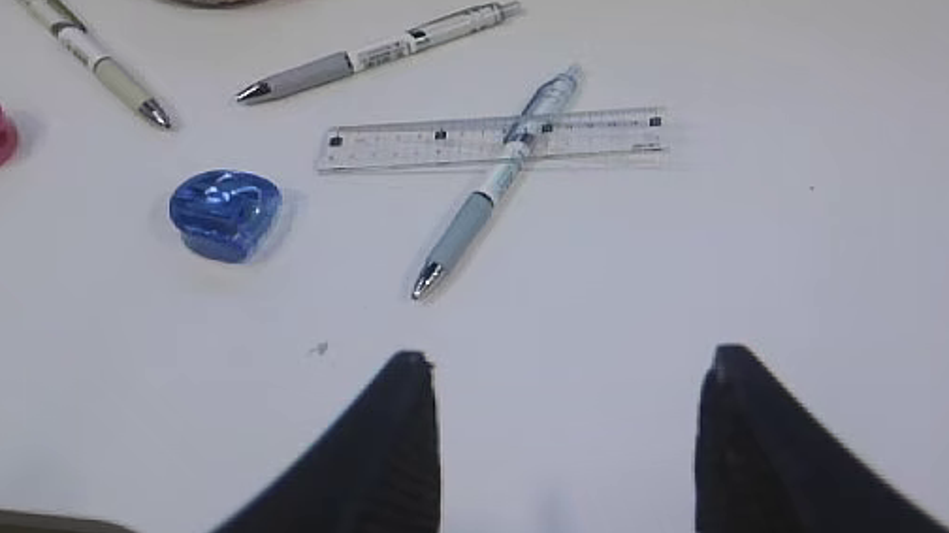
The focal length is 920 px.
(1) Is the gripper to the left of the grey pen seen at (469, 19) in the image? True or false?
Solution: false
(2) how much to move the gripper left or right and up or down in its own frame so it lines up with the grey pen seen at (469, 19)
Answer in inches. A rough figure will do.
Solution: Move 2in to the left and 2in down.
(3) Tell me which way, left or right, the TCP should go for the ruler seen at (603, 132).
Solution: From what I can see, right.
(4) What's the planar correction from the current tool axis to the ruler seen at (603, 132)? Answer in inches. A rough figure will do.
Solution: Go 1in to the right and 3in down.
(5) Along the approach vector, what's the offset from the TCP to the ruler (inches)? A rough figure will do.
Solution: 12in ahead.
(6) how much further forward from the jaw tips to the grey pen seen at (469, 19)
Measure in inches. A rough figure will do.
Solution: About 14in along the axis.
